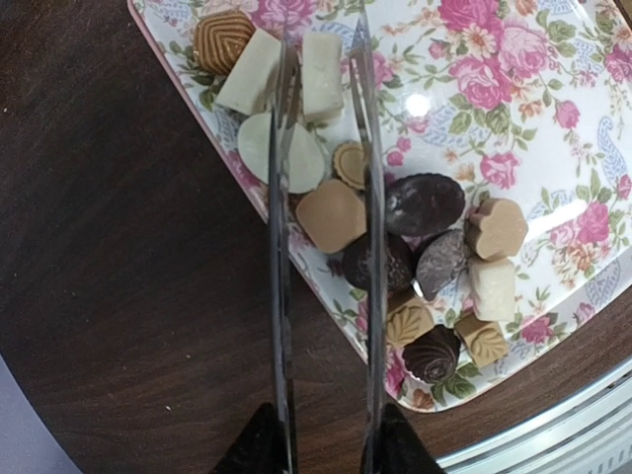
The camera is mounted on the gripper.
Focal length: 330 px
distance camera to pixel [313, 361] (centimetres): 17.1
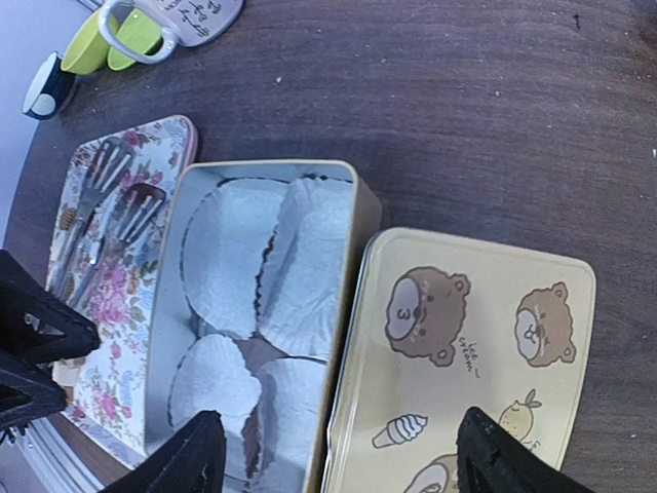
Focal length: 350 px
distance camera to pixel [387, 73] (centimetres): 21.4
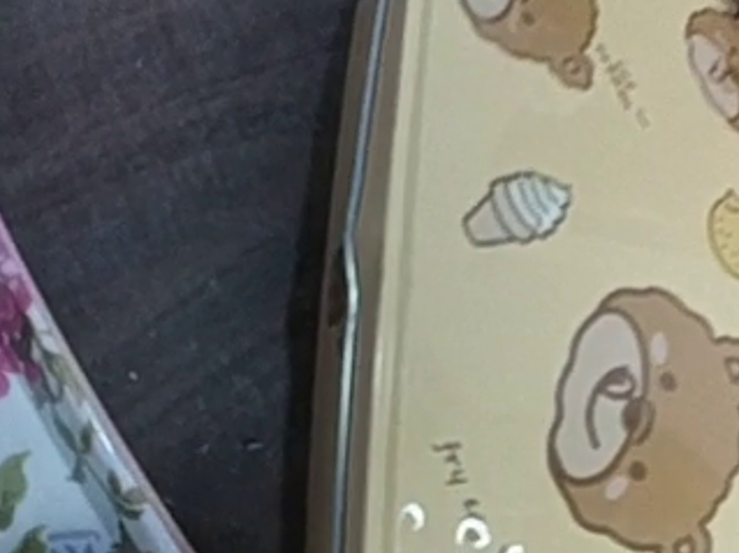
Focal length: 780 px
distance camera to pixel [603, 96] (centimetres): 15.5
